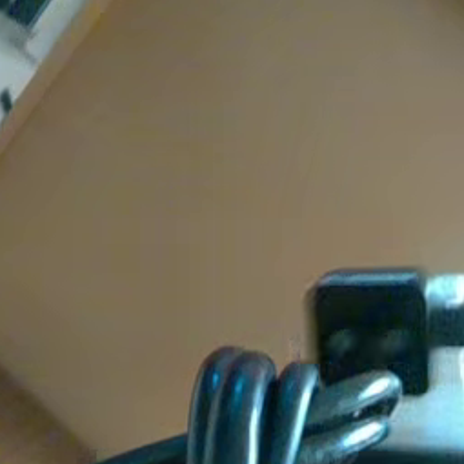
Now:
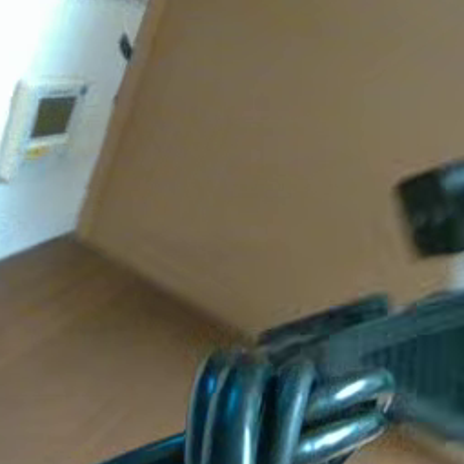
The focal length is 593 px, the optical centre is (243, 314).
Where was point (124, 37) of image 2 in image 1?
[6, 91]
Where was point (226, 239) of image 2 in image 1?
[63, 317]
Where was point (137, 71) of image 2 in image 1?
[12, 127]
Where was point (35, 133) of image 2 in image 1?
out of view
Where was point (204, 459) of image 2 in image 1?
on the gripper
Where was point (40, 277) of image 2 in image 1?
out of view
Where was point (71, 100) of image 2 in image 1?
out of view
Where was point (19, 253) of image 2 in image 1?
out of view
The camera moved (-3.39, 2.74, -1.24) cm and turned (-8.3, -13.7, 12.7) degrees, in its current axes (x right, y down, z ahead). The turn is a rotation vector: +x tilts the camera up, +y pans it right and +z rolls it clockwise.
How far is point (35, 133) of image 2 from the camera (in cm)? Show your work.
In image 1: out of view, so can't triangulate
Depth ≈ 72.5 cm
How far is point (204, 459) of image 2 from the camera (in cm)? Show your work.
In image 1: it moves with the camera, so can't triangulate
Depth ≈ 7.8 cm
